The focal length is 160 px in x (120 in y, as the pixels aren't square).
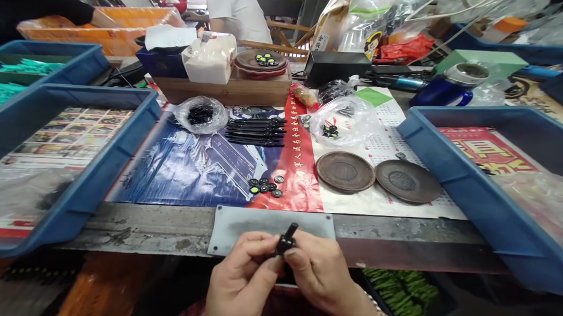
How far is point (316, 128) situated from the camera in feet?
1.195

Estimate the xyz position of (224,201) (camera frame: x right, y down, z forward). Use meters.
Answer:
(-0.105, 0.108, 0.291)

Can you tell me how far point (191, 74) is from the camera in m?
0.339

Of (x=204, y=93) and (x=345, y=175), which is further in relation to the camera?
(x=204, y=93)

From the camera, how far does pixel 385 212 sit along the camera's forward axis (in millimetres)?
331

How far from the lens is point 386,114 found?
20.62 inches

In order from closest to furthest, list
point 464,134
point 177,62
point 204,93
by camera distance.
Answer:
1. point 177,62
2. point 204,93
3. point 464,134

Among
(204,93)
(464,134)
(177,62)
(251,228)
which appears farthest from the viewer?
(464,134)

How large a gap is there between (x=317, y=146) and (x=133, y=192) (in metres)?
0.406

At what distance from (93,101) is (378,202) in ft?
2.455

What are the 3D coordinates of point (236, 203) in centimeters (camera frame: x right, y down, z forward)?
(-8.2, 11.0, 29.3)

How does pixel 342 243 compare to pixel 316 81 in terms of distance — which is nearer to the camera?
pixel 342 243

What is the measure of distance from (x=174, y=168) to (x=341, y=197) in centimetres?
34.5

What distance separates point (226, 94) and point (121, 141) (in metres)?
0.281

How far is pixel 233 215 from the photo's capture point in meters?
0.274

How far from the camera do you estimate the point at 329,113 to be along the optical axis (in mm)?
371

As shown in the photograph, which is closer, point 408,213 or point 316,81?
point 408,213

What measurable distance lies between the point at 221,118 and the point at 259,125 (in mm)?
96

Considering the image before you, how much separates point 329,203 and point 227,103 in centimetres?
42.7

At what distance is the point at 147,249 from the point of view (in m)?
0.230

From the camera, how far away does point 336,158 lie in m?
0.382

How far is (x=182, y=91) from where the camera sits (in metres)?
0.414

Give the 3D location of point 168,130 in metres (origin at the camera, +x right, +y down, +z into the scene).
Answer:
(-0.287, -0.093, 0.380)
